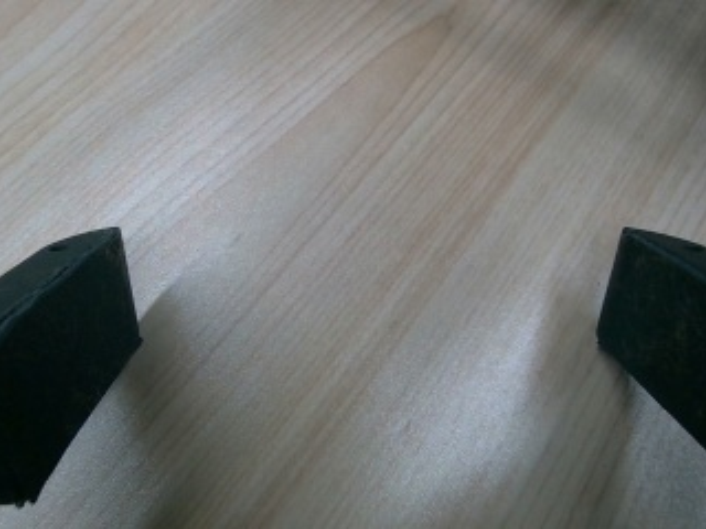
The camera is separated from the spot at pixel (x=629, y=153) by 11.4 cm.
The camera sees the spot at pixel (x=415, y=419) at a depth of 8.9 cm.
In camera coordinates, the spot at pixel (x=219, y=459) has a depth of 8.5 cm.
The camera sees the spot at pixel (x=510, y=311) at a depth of 9.8 cm.
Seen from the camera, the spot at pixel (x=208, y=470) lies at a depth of 8.4 cm.
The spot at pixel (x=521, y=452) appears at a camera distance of 8.8 cm.
